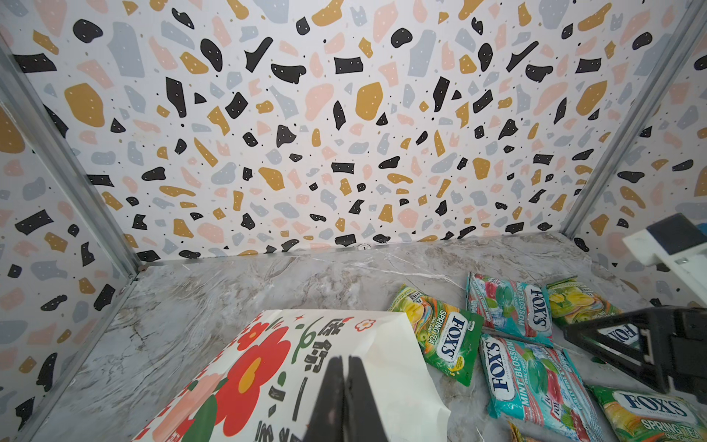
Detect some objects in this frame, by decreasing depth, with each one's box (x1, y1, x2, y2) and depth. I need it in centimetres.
teal candy packet: [467, 273, 553, 347], 46.2 cm
green yellow candy packet: [389, 285, 483, 386], 43.7 cm
teal candy packet: [479, 334, 602, 442], 37.2 cm

